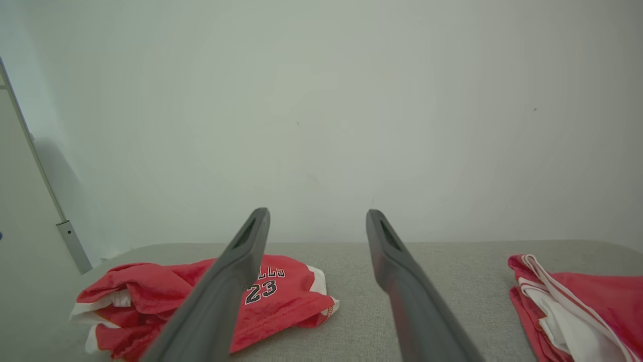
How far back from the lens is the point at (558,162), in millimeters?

That's 543 mm.

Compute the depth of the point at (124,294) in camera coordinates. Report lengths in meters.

Somewhere near 0.274 m.

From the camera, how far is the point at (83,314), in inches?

The camera is 10.2 in from the point at (83,314).

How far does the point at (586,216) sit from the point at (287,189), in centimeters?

Somewhere around 76.8 cm.

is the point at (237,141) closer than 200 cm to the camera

Yes

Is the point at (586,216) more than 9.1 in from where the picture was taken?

Yes

